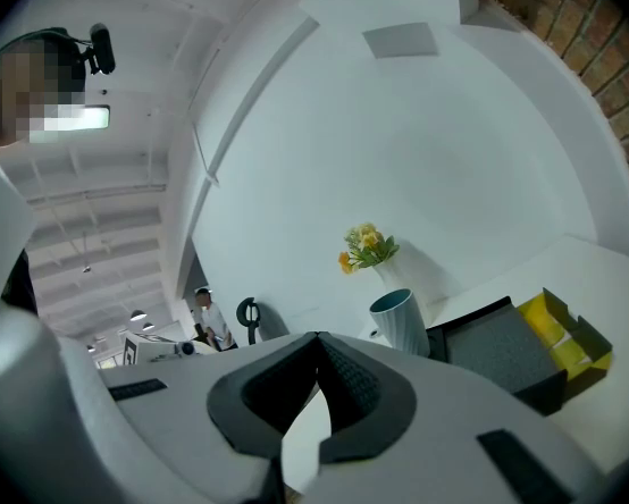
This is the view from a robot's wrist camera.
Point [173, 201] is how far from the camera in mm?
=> 1959 mm
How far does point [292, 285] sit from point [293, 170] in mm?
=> 576 mm
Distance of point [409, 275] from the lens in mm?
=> 541 mm
